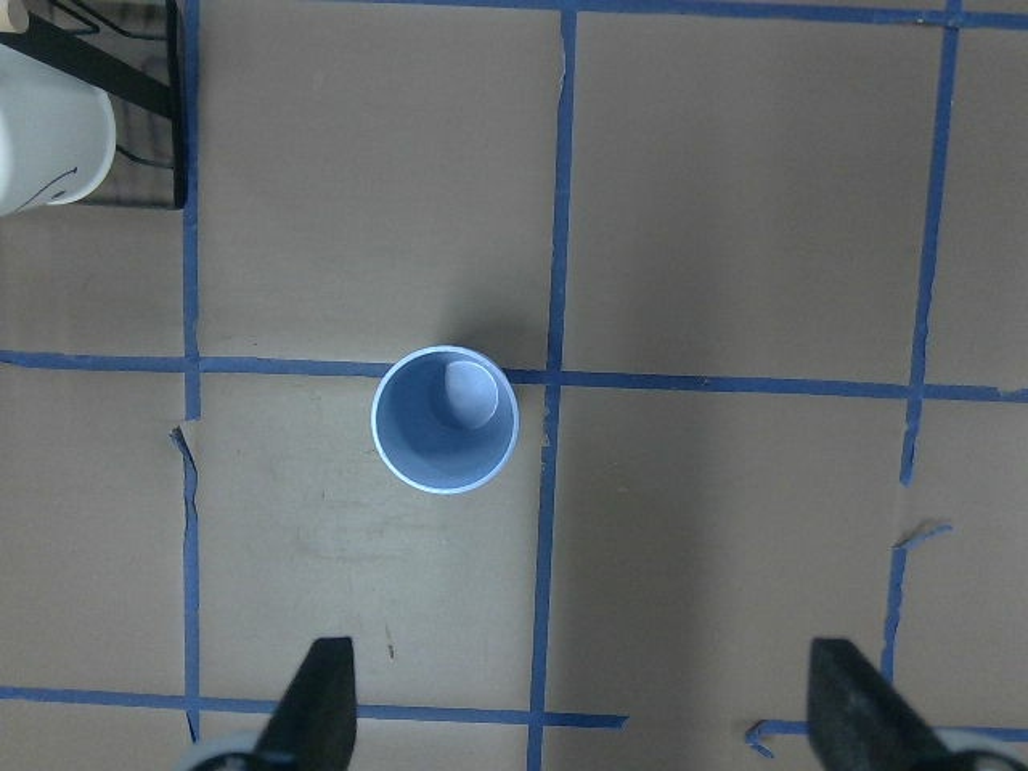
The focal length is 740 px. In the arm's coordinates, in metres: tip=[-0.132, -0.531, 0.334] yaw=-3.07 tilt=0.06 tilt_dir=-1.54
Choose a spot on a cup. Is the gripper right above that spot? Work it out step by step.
Cup: pixel (444, 410)
Spot straight below the gripper: (540, 446)
Error right in the picture ~ -0.063 m
Error up in the picture ~ 0.026 m
Picture right, in the arm's axes = (cos(yaw), sin(yaw)) = (cos(-3.07), sin(-3.07)) = (-0.997, -0.072)
Picture up, in the arm's axes = (-sin(yaw), cos(yaw)) = (0.072, -0.997)
Move = error right * picture right + error up * picture up = -0.063 * (-0.997, -0.072) + 0.026 * (0.072, -0.997) = (0.065, -0.021) m
Target = tip + move = (-0.132, -0.531) + (0.065, -0.021) = (-0.067, -0.552) m
Length of the move = sqrt(0.065**2 + (-0.021)**2) = 0.068 m
Lined up (within 0.02 m)? 0.068 >= 0.02, so no
